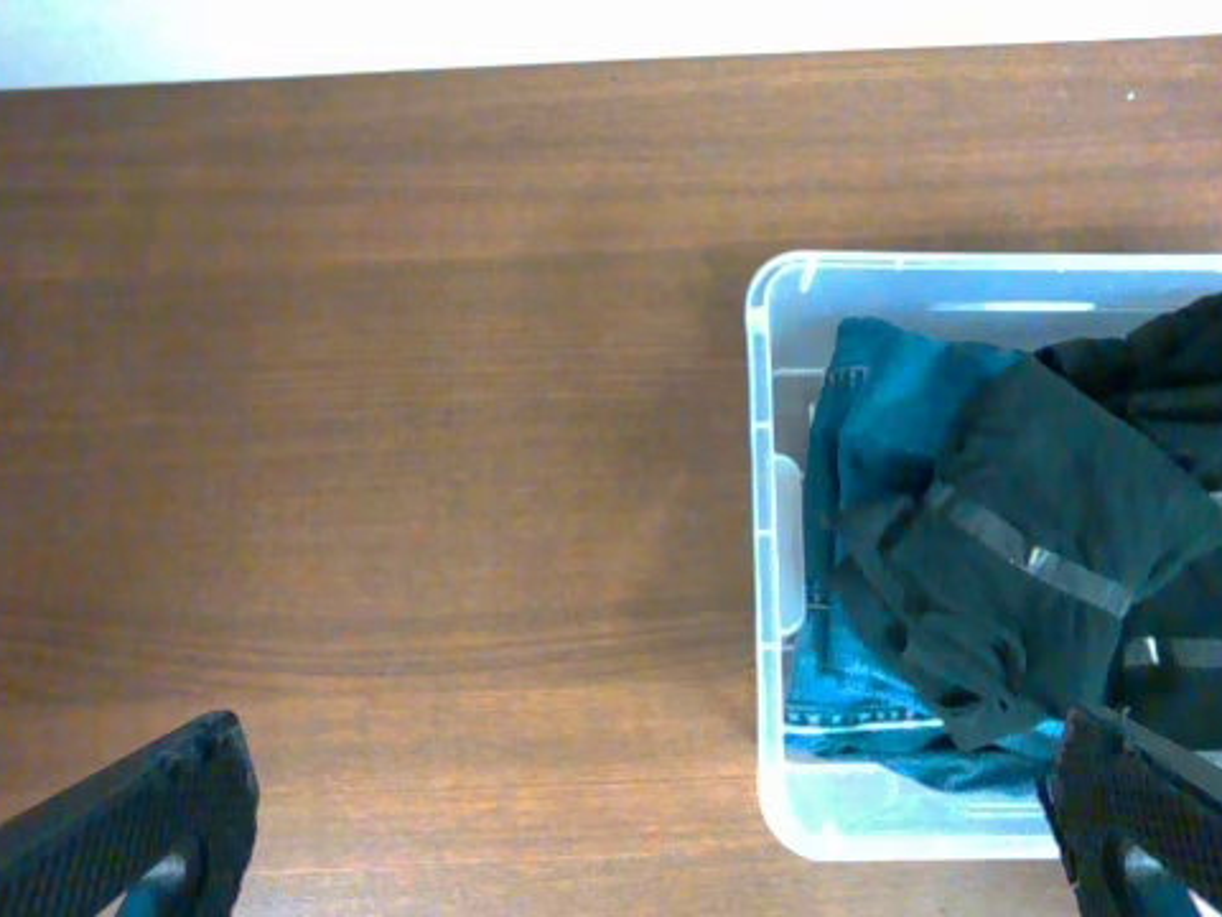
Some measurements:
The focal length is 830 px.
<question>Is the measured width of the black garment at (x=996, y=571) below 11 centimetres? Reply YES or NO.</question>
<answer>NO</answer>
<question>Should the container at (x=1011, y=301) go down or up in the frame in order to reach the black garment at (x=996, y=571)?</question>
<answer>down</answer>
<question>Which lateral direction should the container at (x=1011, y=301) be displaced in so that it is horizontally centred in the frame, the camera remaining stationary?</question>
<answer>left</answer>
